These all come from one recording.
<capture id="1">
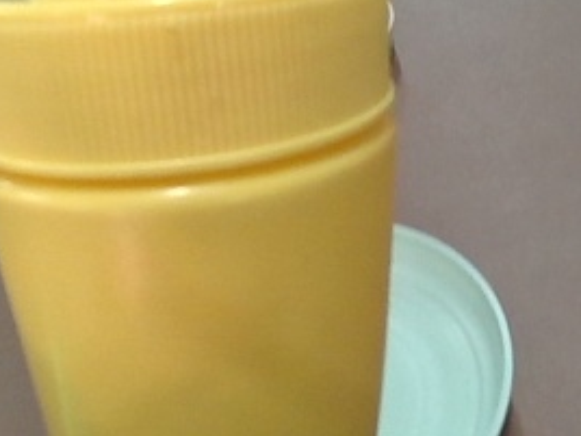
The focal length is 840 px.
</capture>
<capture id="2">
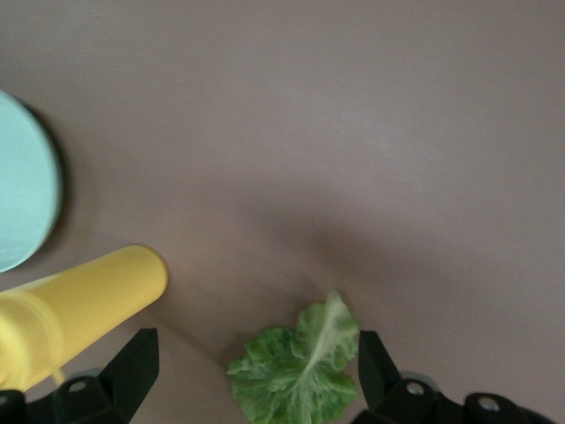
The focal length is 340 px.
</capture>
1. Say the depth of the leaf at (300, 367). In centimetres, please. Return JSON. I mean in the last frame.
{"estimate_cm": 32.5}
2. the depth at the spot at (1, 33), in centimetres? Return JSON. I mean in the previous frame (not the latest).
{"estimate_cm": 8.6}
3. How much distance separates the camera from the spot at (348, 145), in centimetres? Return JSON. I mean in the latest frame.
{"estimate_cm": 30.5}
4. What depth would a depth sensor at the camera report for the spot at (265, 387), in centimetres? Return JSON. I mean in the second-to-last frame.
{"estimate_cm": 10.5}
